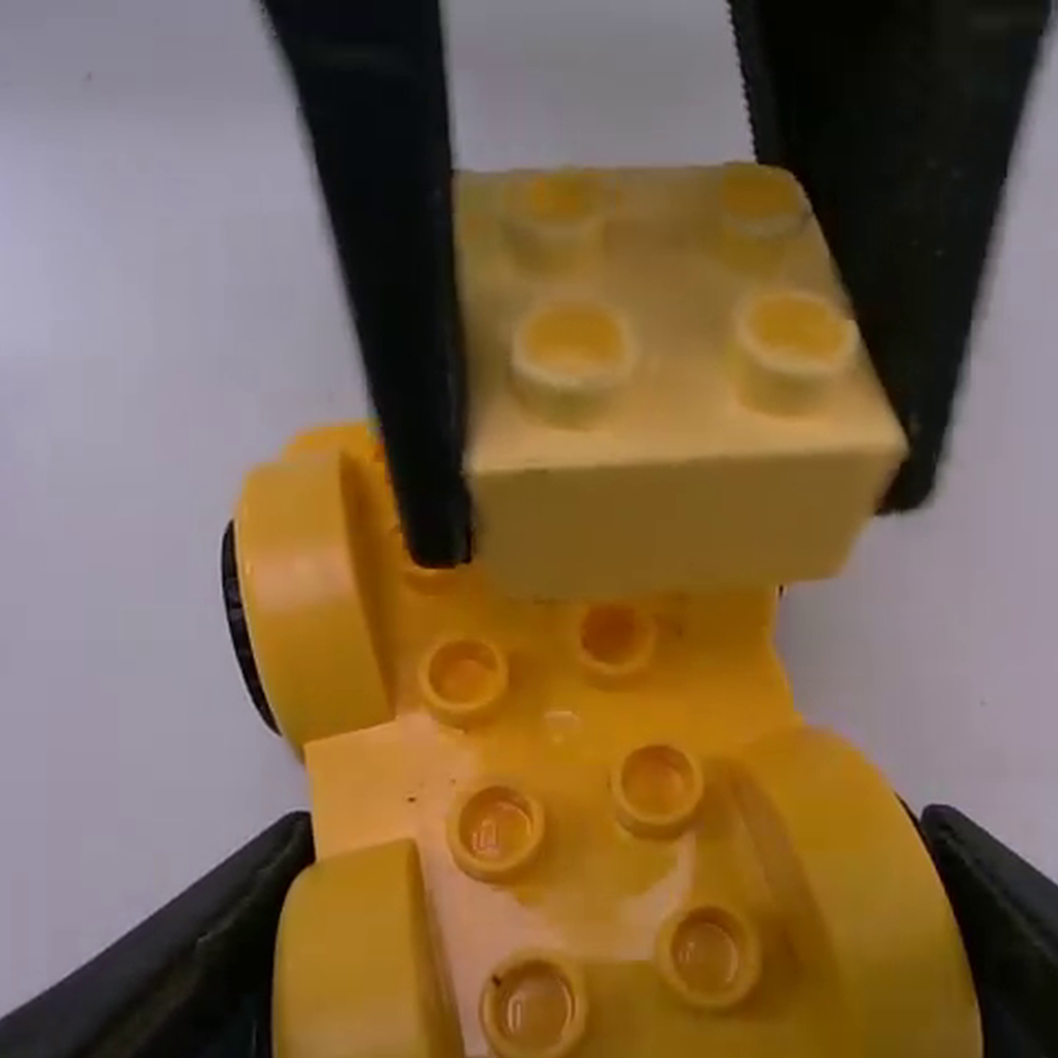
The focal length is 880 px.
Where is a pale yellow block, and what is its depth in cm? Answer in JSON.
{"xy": [661, 425], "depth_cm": 6.3}
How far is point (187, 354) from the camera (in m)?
0.149
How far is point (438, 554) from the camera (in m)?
0.065
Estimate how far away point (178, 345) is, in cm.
15.0
